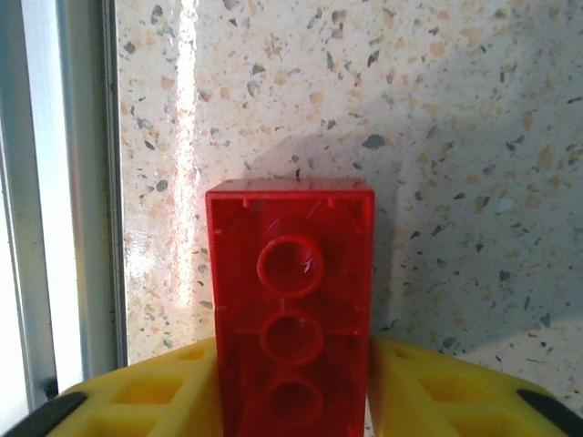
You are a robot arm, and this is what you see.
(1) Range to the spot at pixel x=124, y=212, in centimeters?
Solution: about 9.3 centimeters
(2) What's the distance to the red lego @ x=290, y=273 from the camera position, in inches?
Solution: about 3.0 inches
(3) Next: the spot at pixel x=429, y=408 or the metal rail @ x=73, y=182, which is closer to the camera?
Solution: the spot at pixel x=429, y=408
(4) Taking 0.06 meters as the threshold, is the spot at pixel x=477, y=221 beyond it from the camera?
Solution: yes
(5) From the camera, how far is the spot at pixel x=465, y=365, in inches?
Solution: about 2.8 inches
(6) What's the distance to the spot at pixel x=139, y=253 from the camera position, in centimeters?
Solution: about 9.6 centimeters
